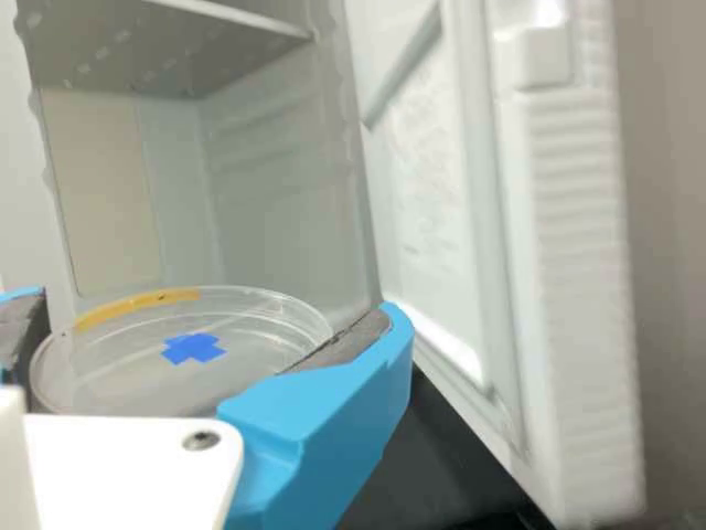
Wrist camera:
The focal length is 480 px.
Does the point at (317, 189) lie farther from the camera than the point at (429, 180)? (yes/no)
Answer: yes
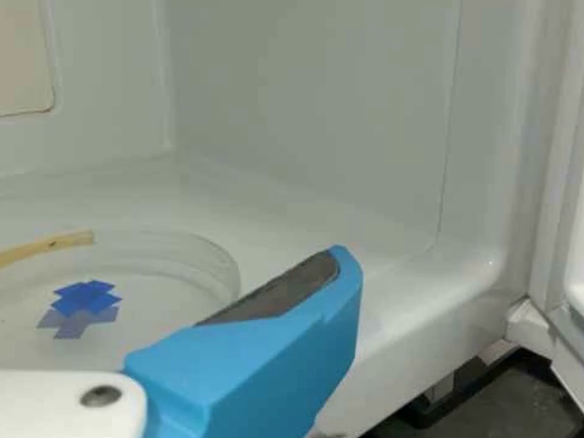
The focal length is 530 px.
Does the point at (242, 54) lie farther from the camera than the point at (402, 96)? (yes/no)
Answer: yes
